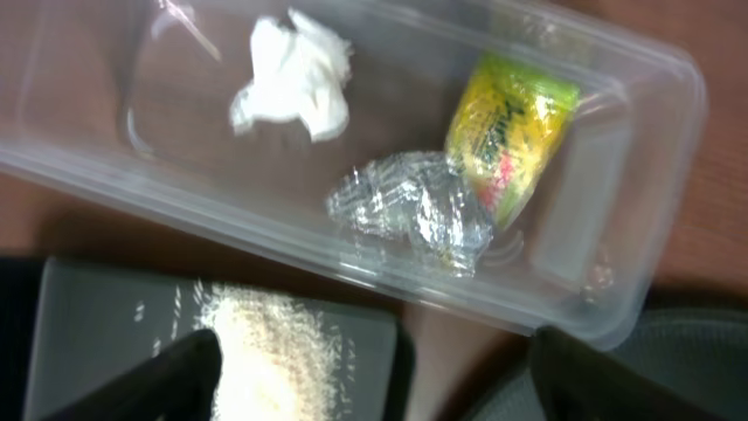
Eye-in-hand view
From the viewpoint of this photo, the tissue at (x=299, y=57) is 21.8 centimetres away.
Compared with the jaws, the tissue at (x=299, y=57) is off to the left.
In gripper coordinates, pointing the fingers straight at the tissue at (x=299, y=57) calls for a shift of 4.4 centimetres to the left and 5.6 centimetres up.
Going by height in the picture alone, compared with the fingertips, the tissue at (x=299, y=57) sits higher.
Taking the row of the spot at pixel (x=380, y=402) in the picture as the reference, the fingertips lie above it.
